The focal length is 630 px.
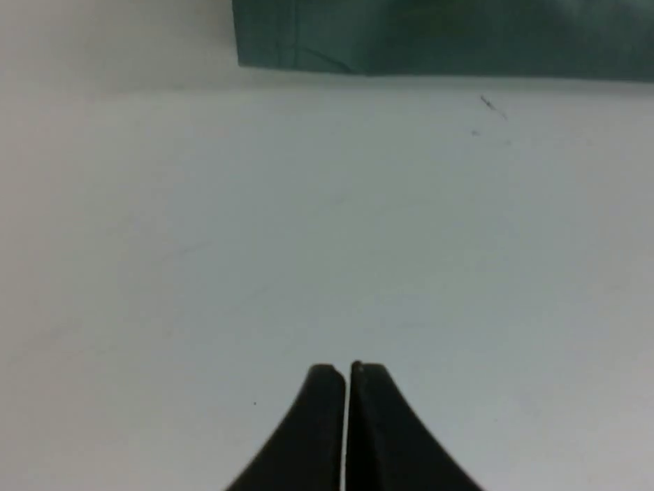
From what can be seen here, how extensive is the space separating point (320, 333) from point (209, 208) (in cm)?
7.1

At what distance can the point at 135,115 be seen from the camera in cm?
26.4

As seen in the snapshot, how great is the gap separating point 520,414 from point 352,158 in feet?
0.44

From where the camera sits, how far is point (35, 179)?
26.9cm

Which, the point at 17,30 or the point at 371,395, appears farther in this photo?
the point at 17,30

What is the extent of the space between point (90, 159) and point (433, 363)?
0.17 meters

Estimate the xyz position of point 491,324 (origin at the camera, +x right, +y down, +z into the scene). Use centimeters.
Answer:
(7.1, 3.4, 27.0)

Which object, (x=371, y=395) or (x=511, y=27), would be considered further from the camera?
(x=511, y=27)

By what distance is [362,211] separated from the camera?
26.6 cm

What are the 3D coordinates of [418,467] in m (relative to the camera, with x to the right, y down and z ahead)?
(0.012, 0.028, 0.079)

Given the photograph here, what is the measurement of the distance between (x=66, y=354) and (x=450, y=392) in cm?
16.8

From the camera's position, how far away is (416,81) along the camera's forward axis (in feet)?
0.85

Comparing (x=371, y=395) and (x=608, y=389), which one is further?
(x=608, y=389)

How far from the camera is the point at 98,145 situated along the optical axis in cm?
26.6

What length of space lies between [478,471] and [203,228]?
0.527ft

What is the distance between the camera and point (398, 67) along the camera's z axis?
257 mm

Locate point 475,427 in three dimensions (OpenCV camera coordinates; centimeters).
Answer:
(6.5, 7.9, 27.5)

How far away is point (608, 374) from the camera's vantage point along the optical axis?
27.1 cm

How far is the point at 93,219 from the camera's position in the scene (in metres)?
0.27

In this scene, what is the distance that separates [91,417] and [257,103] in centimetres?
15.6

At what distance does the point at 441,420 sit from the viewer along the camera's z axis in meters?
0.28
